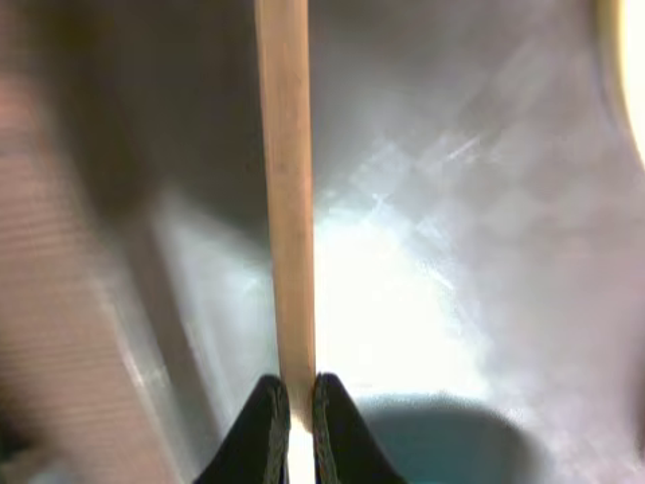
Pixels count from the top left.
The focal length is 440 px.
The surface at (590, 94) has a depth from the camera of 9.8 cm.
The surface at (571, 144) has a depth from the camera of 10.3 cm.
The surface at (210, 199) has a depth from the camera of 10.0 cm.
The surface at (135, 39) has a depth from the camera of 8.3 cm.
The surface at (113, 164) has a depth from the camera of 9.4 cm.
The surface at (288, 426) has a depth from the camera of 6.9 cm.
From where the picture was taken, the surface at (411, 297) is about 12.0 cm away.
